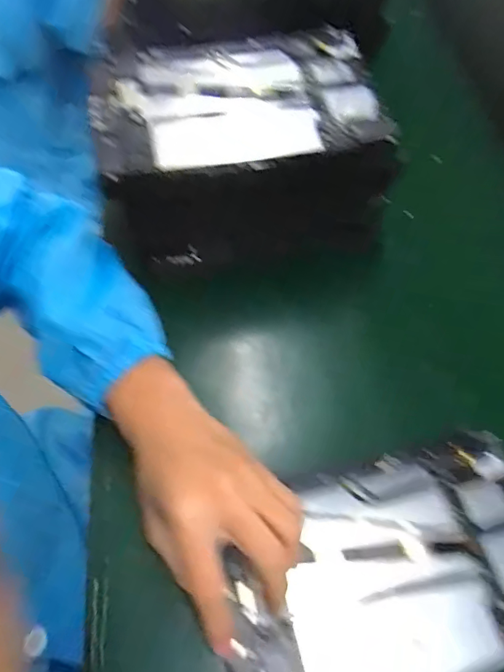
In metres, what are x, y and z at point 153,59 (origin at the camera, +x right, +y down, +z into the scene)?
(-0.086, -0.242, 0.425)

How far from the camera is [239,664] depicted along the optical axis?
0.934ft

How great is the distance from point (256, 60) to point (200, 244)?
0.171 metres

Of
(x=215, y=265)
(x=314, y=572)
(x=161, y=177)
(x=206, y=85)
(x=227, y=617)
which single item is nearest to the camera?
(x=227, y=617)

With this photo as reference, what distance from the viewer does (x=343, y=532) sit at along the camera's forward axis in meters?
0.334

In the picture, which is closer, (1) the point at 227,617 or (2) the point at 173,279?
(1) the point at 227,617

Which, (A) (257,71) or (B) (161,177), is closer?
(B) (161,177)

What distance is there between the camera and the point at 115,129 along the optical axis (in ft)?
1.249

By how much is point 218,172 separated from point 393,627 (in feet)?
1.134

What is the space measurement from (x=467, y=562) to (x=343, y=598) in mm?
93

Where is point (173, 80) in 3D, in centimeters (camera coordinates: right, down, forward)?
(-6.7, -21.9, 41.5)

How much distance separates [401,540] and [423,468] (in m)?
0.059

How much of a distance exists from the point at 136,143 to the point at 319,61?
188 mm

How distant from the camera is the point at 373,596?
0.308 metres

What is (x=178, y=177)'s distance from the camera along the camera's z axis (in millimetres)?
368

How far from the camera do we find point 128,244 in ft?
1.480

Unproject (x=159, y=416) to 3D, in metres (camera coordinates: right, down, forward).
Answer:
(-0.065, 0.057, 0.329)

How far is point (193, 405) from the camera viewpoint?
0.347 metres

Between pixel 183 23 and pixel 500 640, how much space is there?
0.561 meters

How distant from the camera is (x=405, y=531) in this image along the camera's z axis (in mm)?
332

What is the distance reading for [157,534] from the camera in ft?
1.034

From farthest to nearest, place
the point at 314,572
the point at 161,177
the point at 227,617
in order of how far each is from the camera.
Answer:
the point at 161,177 → the point at 314,572 → the point at 227,617

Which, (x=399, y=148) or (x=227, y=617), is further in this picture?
(x=399, y=148)
